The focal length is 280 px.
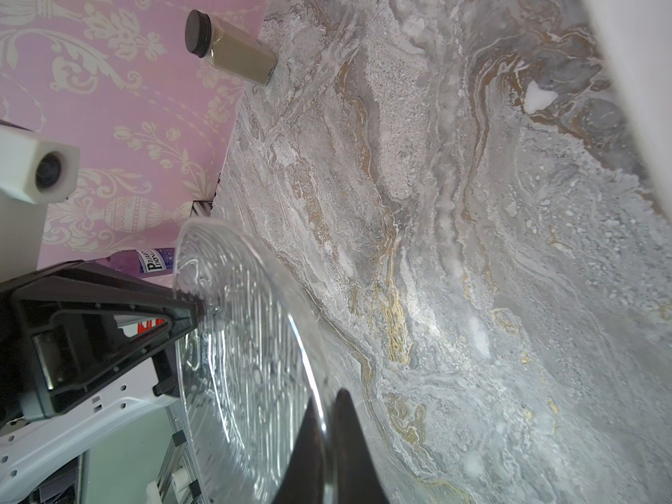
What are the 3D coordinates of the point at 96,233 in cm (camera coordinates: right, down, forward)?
(-44.7, -3.3, 51.4)

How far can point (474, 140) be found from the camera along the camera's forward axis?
238 mm

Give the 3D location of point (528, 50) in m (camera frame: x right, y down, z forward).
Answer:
(0.141, -0.139, 0.210)

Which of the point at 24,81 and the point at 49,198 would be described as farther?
the point at 24,81

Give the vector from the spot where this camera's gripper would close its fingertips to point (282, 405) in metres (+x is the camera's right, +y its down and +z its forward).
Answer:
(-0.020, 0.016, 0.032)

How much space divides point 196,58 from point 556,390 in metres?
0.593

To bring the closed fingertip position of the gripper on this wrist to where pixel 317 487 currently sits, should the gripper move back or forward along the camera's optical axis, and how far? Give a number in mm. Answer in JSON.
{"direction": "back", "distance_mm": 35}

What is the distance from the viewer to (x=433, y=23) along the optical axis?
0.823 ft

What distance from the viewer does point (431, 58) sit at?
254 mm

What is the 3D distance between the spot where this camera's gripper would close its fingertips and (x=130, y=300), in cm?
12.8

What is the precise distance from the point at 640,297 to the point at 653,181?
6.8 centimetres

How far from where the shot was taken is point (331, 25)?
322 mm

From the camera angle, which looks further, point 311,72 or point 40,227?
point 311,72

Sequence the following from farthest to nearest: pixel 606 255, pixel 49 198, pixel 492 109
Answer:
1. pixel 492 109
2. pixel 606 255
3. pixel 49 198

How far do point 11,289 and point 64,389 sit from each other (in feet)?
0.176

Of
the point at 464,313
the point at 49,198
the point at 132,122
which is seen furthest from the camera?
the point at 132,122

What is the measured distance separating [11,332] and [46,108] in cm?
40.4

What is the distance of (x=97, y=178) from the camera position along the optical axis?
1.506 feet

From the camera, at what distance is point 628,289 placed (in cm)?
18.9

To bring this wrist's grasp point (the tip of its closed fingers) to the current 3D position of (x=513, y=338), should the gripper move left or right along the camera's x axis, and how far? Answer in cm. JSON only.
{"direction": "right", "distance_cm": 14.6}

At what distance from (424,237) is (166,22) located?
45.8cm

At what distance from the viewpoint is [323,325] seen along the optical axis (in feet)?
1.218

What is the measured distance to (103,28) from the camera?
35.7 cm

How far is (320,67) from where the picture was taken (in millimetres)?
339

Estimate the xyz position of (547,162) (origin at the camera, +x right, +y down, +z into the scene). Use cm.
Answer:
(15.3, -6.1, 20.9)

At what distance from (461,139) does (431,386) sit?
0.712 ft
